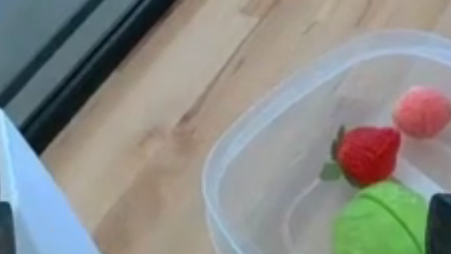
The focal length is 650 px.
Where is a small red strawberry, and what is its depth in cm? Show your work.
Position in the image: (367, 146)
Endpoints: (333, 157), (397, 157)
Size in the image = 397 - 333 = 64 px
Physical size ≈ 3.4 cm
Distance from the camera = focal length × physical size / size in the image = 650 × 3.4 / 64 = 34.5 cm
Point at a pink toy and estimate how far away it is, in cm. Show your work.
Position in the image: (421, 113)
Endpoints: (404, 95), (439, 130)
Size in the image = √((439 - 404)² + (130 - 95)²) = 49 px
Physical size ≈ 2.8 cm
Distance from the camera = focal length × physical size / size in the image = 650 × 2.8 / 49 = 37.1 cm
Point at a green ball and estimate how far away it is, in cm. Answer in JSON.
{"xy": [381, 224], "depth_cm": 30.3}
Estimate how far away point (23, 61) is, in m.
2.433
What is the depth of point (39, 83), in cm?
228.5
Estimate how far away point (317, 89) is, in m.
0.385
